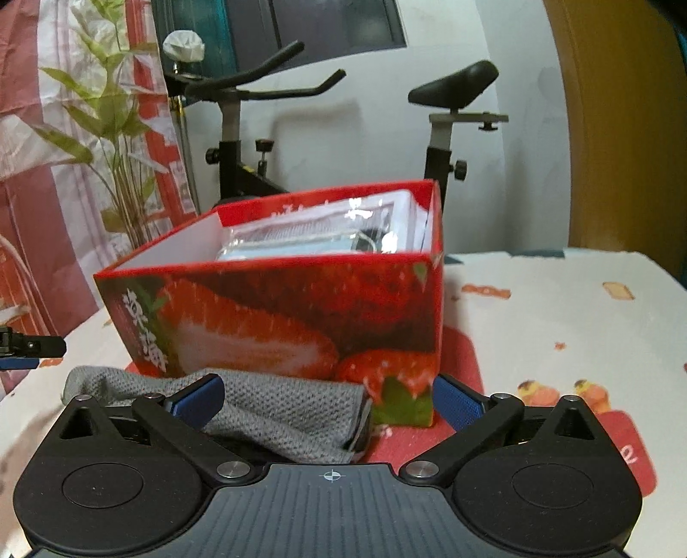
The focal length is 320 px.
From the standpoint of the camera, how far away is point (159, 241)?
336mm

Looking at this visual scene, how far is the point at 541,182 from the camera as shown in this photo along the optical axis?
594 millimetres

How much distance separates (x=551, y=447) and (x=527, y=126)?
0.85m

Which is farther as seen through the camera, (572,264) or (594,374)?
(572,264)

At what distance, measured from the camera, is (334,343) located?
18.7cm

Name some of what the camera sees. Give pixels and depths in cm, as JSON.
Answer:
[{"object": "black exercise bike", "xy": [229, 168], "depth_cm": 85.0}, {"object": "white wall", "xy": [378, 128], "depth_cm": 95.1}]

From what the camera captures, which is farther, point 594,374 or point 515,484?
point 594,374

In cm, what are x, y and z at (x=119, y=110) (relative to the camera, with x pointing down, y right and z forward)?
(-42.9, -47.8, 51.5)

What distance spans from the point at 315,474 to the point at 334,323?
122 millimetres

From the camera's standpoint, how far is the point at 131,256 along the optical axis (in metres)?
0.30

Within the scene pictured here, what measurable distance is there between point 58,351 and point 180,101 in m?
1.23

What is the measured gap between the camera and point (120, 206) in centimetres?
56.8

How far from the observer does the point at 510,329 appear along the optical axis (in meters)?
0.28

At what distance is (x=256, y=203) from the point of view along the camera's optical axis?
0.41 metres

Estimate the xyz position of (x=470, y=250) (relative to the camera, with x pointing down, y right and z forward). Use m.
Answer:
(-0.174, 0.507, 1.074)

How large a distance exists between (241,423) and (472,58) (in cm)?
114.1

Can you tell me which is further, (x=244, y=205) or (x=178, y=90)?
(x=178, y=90)

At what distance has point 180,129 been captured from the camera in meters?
1.05
